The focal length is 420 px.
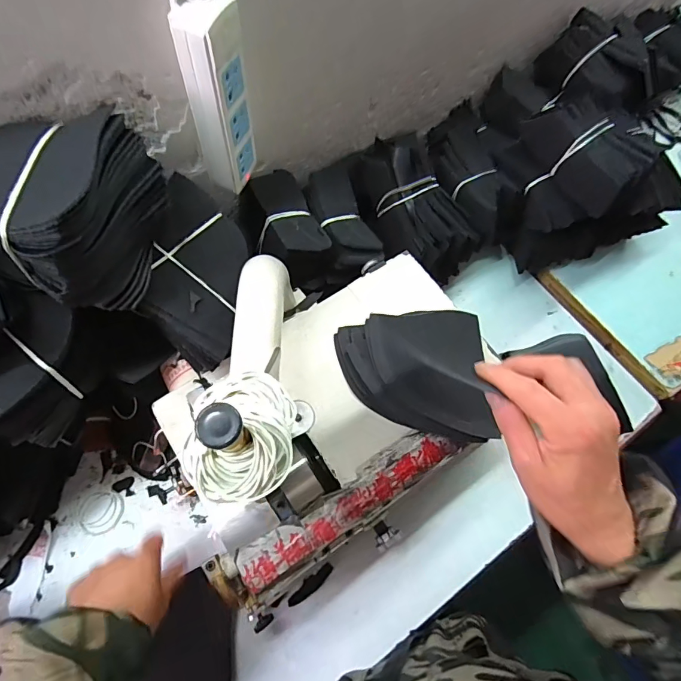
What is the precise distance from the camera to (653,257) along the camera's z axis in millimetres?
671

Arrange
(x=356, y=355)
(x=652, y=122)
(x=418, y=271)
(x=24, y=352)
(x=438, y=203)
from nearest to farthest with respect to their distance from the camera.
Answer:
(x=24, y=352) → (x=356, y=355) → (x=418, y=271) → (x=438, y=203) → (x=652, y=122)

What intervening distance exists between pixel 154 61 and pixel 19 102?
0.364 ft

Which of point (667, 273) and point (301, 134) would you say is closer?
point (301, 134)

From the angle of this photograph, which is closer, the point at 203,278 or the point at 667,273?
the point at 203,278

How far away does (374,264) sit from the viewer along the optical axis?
1.677 feet

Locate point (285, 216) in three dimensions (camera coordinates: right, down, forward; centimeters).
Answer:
(-6.7, -15.2, 51.6)

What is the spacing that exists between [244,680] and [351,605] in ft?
0.451

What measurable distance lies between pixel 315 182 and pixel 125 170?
0.262 metres

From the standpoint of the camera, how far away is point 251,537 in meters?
0.395

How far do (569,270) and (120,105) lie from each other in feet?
2.096

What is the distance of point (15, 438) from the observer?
368 mm

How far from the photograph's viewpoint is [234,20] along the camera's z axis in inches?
13.14

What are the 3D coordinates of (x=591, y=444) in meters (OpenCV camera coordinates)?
(0.155, 0.064, 0.267)

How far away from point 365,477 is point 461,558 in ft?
0.677

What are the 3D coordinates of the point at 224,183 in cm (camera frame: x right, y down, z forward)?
(-12.1, -16.4, 43.8)

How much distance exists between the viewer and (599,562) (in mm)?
282

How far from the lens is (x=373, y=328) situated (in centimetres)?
45.6

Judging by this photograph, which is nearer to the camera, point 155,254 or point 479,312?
point 155,254

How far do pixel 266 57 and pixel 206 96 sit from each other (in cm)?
12.4

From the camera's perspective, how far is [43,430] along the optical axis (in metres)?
0.375

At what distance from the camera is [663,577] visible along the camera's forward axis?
269 mm

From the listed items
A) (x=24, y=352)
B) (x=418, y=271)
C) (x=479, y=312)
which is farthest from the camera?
(x=479, y=312)
